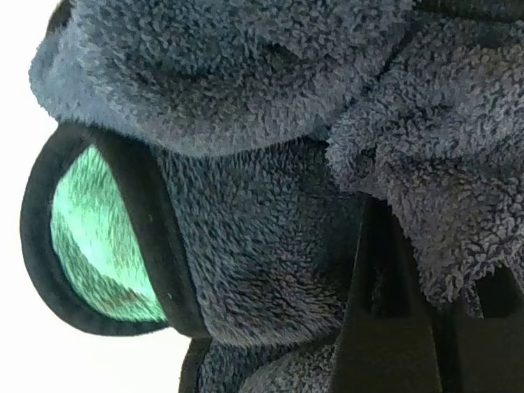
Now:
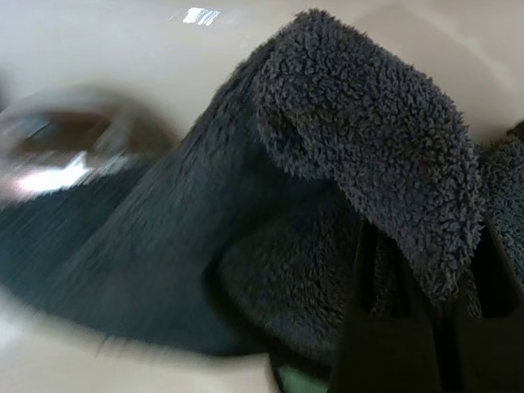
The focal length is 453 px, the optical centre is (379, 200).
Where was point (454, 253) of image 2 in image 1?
moved
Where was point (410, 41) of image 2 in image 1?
out of view
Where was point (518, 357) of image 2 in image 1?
on the gripper
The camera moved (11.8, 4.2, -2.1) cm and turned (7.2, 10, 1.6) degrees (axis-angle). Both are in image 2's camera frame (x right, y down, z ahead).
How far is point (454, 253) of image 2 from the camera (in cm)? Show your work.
Same point in image 1: it moved, so can't triangulate
Depth by eye: about 9.1 cm
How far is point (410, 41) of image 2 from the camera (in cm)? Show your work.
Same point in image 1: out of view, so can't triangulate
Depth by eye: about 17.8 cm
